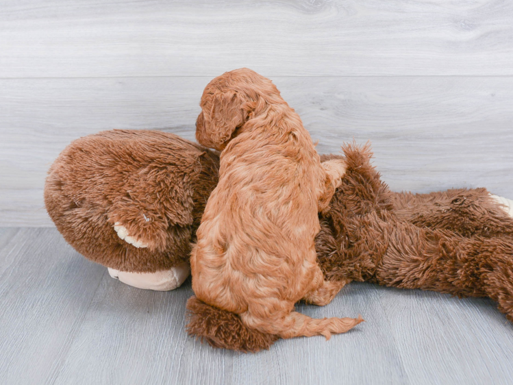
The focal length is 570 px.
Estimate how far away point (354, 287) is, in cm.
76.5
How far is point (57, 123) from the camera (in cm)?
86.3
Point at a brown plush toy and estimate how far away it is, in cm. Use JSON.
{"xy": [353, 238], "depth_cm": 75.5}
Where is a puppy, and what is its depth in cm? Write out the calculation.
Pixel: (262, 210)
Edges: (244, 68), (281, 336)
Size in the image = √((281 − 244)² + (336 − 68)²) = 271 px
True size ≈ 30.2 cm
Distance = focal length × true size ÷ size in the image = 570 × 30.2 ÷ 271 = 63.5 cm
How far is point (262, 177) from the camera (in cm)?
63.0
